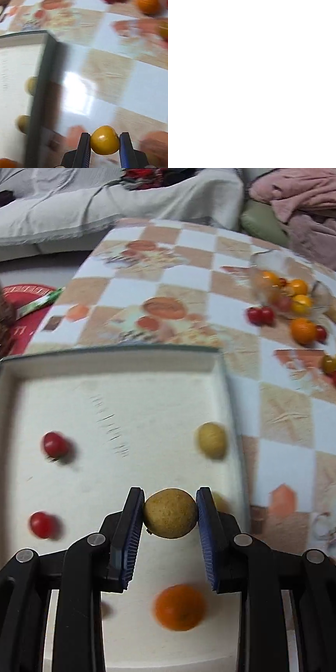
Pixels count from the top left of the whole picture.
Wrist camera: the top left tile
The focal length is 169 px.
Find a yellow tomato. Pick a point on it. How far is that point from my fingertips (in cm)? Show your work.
Where the fingertips would meet: pixel (105, 142), depth: about 12.9 cm
Yellow tomato: pixel (105, 140), depth: about 11.2 cm
Ahead = object depth - fingertip depth = 11.2 - 12.9 = -1.7 cm
Right of the fingertips: about -0.1 cm
Down from the fingertips: about -0.6 cm
Distance = sqrt(ahead^2 + right^2 + down^2) = sqrt((-1.7)^2 + (-0.1)^2 + (-0.6)^2) = 1.8 cm
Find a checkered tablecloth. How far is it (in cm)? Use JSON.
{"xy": [135, 87], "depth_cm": 20.5}
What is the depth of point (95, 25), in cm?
23.6
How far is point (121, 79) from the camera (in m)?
0.211
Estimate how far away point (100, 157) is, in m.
0.198
